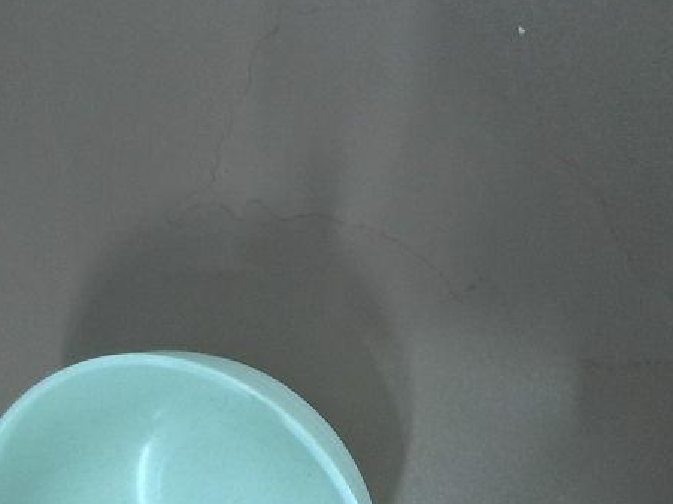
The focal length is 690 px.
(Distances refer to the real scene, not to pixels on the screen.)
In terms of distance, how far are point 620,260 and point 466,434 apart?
0.077 m

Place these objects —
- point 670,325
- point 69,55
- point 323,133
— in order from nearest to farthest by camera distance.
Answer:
1. point 670,325
2. point 323,133
3. point 69,55

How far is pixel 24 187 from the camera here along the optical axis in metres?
0.268

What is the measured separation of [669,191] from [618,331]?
46mm

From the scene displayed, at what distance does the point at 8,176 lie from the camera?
0.885 feet

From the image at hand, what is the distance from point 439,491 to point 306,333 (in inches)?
2.79

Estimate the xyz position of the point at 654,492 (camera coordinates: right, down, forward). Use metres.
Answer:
(0.101, 0.077, 0.219)

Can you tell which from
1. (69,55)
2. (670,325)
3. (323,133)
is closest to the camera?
(670,325)

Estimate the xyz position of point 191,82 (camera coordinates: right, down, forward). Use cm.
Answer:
(-5.2, -6.1, 24.6)

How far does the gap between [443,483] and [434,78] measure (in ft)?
0.450

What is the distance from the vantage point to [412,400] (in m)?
0.237

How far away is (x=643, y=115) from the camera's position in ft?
0.685

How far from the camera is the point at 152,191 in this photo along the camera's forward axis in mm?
254

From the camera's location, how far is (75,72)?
10.15 inches

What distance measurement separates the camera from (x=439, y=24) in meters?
0.222

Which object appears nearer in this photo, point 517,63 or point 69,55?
point 517,63

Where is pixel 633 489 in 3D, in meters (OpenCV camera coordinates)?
(0.095, 0.076, 0.221)

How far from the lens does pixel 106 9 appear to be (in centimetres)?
25.2

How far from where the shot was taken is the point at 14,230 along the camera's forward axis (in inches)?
10.68

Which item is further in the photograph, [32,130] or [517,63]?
[32,130]

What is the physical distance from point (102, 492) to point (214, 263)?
92 mm

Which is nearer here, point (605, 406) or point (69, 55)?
point (605, 406)

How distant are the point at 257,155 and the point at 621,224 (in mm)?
123
